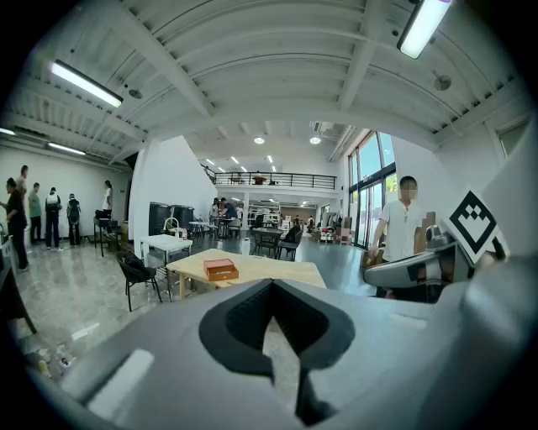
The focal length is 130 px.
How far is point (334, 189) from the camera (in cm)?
626.1
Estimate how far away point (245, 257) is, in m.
1.384
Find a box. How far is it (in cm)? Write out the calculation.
Pixel: (221, 270)
Edge pixels: (205, 271), (236, 268)
Apparent size = √((236 − 205)² + (271 − 268)²) = 31 px
Physical size ≈ 25.1 cm
Depth = focal length × physical size / apparent size = 130 × 25.1 / 31 = 105.3 cm
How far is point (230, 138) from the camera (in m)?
6.810
